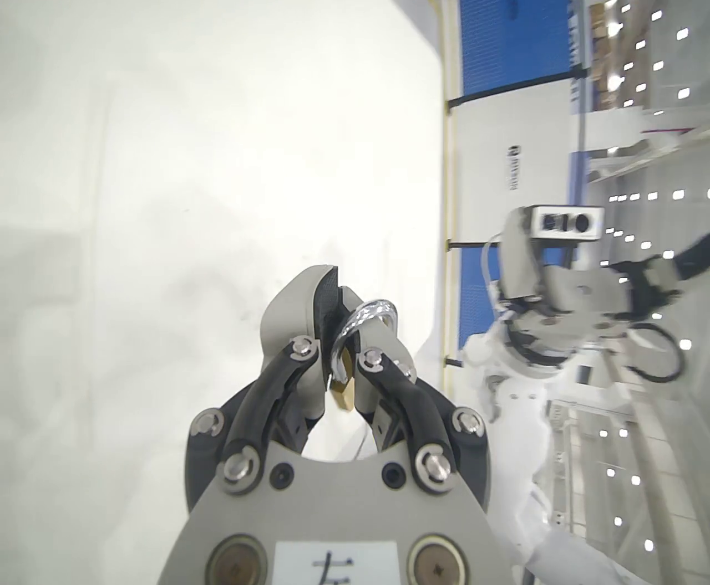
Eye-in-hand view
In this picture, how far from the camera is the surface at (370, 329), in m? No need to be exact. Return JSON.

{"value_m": 0.11}

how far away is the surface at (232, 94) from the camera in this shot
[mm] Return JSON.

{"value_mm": 173}

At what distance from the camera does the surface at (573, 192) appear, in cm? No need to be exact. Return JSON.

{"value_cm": 215}

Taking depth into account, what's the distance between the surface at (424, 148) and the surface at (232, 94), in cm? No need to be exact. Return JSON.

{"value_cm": 38}

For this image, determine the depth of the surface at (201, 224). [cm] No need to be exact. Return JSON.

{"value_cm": 17}

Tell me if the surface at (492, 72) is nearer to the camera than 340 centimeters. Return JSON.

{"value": true}

